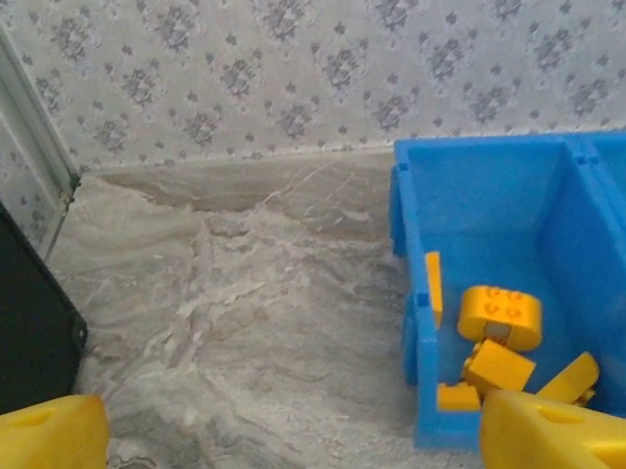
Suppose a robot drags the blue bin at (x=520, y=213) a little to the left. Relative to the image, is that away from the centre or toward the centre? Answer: toward the centre
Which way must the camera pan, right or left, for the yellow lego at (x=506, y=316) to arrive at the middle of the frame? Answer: right
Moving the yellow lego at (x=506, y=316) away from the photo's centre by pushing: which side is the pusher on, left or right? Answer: left
